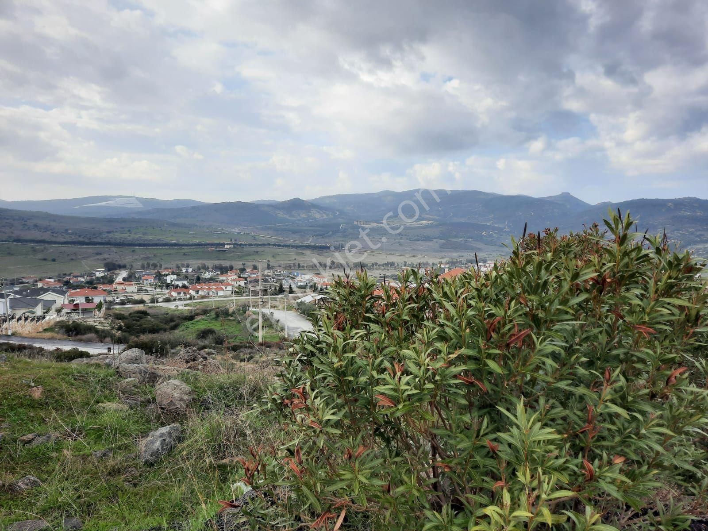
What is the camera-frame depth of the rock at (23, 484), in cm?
354.9
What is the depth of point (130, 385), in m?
5.848
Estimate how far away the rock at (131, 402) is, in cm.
540.8
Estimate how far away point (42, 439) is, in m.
4.250
